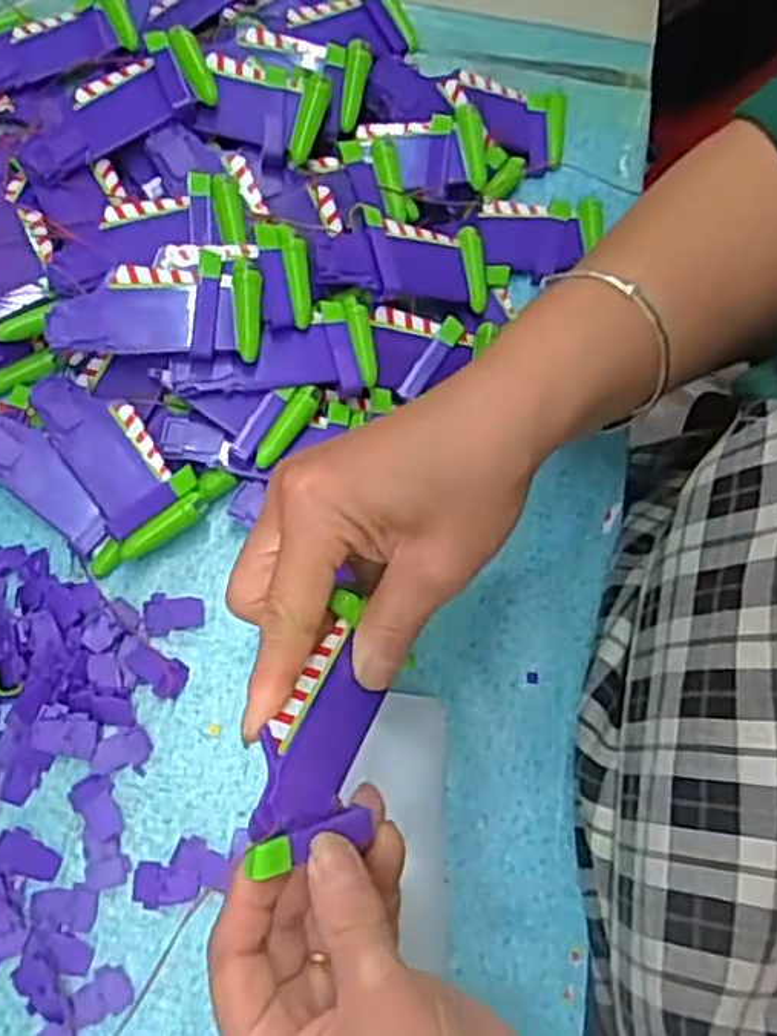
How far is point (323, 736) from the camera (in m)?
0.298
